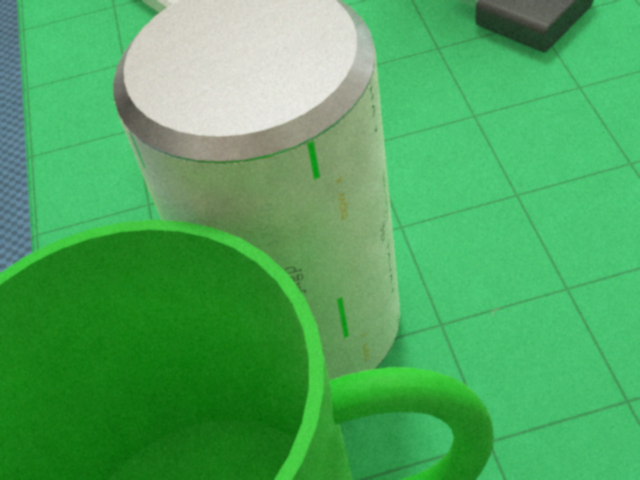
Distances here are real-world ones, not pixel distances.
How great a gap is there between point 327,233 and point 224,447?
92 millimetres

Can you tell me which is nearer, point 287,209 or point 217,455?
point 287,209

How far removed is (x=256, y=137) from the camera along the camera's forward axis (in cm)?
20.4

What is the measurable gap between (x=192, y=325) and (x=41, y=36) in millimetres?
248

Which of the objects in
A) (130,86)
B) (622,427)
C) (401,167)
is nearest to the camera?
(130,86)

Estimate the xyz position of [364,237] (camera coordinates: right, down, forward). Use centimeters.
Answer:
(1.2, -0.1, 24.6)

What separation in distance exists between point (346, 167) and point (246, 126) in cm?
2.9

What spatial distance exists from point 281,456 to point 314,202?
0.10m

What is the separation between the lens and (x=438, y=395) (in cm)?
19.8

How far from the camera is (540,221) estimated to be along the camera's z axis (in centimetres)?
33.1

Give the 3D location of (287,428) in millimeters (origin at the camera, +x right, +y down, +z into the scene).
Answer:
(-10, 59, 282)

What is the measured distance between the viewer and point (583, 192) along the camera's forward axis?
33.7 cm

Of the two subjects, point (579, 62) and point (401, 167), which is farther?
point (579, 62)

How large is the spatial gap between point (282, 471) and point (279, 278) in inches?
1.80

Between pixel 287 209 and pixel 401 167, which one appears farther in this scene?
pixel 401 167

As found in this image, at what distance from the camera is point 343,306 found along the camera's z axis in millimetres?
259

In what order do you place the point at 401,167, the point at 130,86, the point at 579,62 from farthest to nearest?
the point at 579,62 → the point at 401,167 → the point at 130,86

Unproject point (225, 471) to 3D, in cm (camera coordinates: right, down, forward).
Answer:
(-2.9, 7.2, 28.1)

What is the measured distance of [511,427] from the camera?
0.28m

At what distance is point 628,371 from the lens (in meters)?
0.29

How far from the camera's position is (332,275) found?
24.6 cm

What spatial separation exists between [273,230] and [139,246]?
0.108 feet

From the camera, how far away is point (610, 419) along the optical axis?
280 mm
